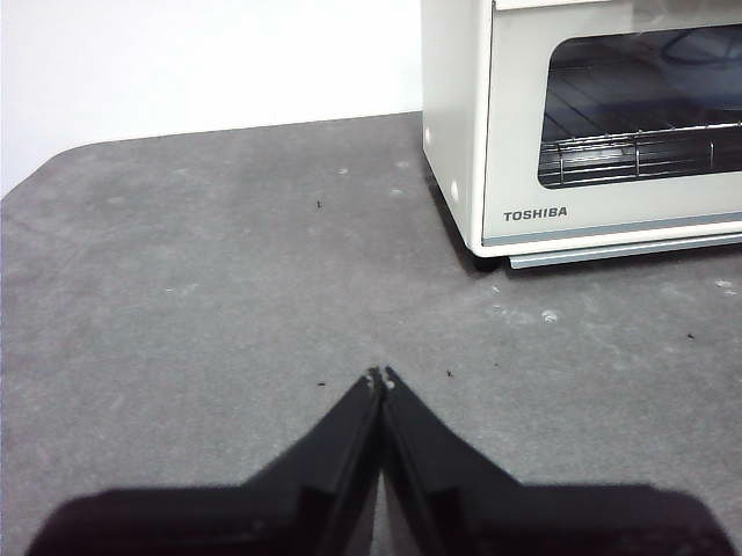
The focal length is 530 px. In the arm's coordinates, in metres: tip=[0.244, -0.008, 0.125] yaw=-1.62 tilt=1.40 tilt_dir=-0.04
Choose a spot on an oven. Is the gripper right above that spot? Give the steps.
Oven: at (598, 138)
Going straight down, the gripper lands: below the image
Offset right in the image ≈ 0.132 m
Offset up in the image ≈ 0.226 m
Image right, in the arm's axes = (cos(yaw), sin(yaw)) = (cos(-1.62), sin(-1.62)) = (-0.049, -0.999)
Image up, in the arm's axes = (-sin(yaw), cos(yaw)) = (0.999, -0.049)
Move = offset right * image right + offset up * image up = 0.132 * (-0.049, -0.999) + 0.226 * (0.999, -0.049) = (0.219, -0.143) m
Goal = tip + move = (0.244, -0.008) + (0.219, -0.143) = (0.463, -0.151) m
Distance to move = sqrt(0.219^2 + (-0.143)^2) = 0.262 m
Lined up (within 0.02 m)? 0.262 >= 0.02, so no
